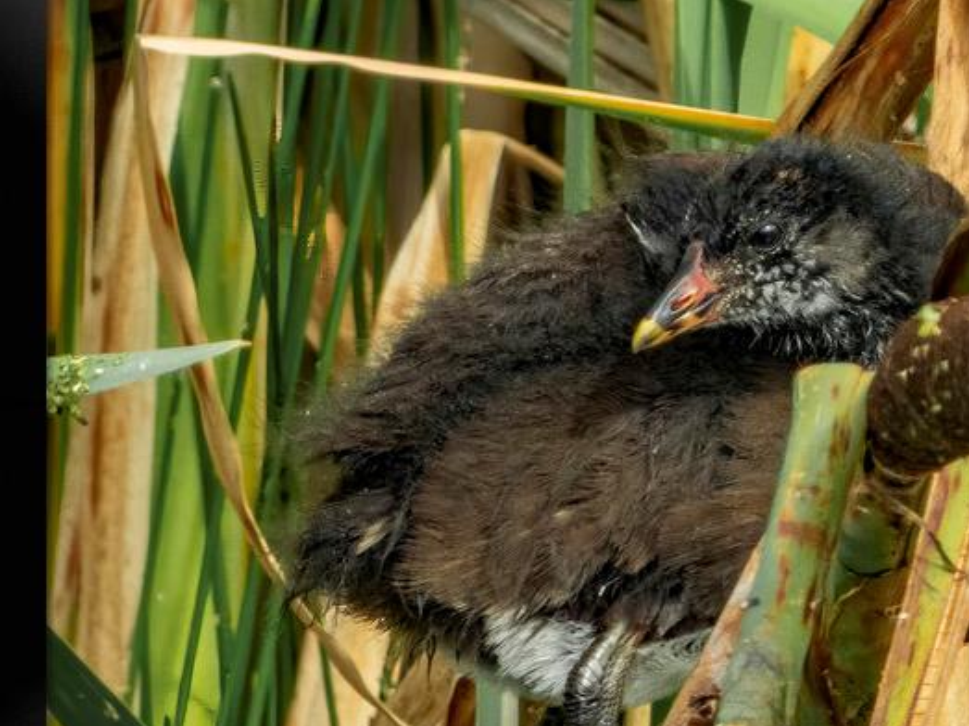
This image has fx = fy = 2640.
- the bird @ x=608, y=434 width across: 0.065 m
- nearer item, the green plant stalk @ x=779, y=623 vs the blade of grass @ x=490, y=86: The green plant stalk
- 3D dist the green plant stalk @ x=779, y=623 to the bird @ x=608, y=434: 0.096 m
